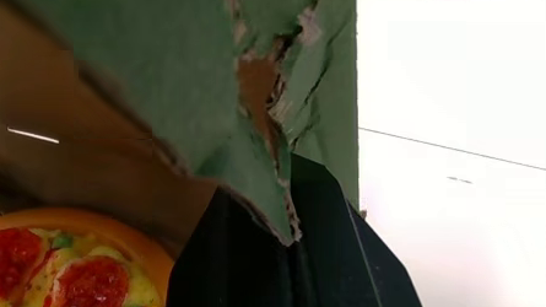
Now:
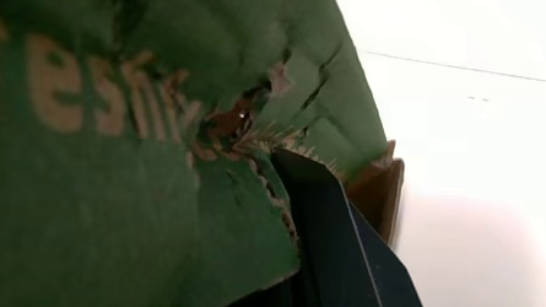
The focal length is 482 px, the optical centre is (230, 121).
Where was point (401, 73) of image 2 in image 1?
[383, 148]
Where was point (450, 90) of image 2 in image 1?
[431, 168]
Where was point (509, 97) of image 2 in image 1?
[488, 179]
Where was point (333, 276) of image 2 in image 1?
on the gripper
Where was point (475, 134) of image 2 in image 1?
[455, 216]
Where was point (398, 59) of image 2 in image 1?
[380, 134]
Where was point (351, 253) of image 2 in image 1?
on the gripper
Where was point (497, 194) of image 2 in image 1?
[476, 282]
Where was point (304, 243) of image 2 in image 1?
on the gripper
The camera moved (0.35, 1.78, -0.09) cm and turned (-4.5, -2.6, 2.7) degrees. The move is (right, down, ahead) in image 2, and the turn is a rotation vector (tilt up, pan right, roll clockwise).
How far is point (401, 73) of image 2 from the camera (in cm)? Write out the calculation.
Same point in image 1: (383, 148)
Lens distortion: small
Without the rotation = (383, 148) rotated by (4.5, 2.6, -2.7) degrees = (408, 102)
Shift in y = 102 − 73 = 29 px
Pixels from centre = 102 − 121 = -19 px
Depth = (focal length × move down − pixels from centre × move ahead) / shift = (482 × 1.78 − (-19) × (-0.09)) / 29 = (857.96 − 1.71) / 29 = 856.25 / 29 = 29.5 cm
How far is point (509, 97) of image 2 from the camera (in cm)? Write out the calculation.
Same point in image 1: (488, 179)
Lens distortion: small
Without the rotation = (488, 179) rotated by (4.5, 2.6, -2.7) degrees = (517, 129)
Shift in y = 129 − 97 = 32 px
Pixels from centre = 129 − 121 = 8 px
Depth = (focal length × move down − pixels from centre × move ahead) / shift = (482 × 1.78 − 8 × (-0.09)) / 32 = (857.96 − (-0.72)) / 32 = 858.68 / 32 = 26.8 cm
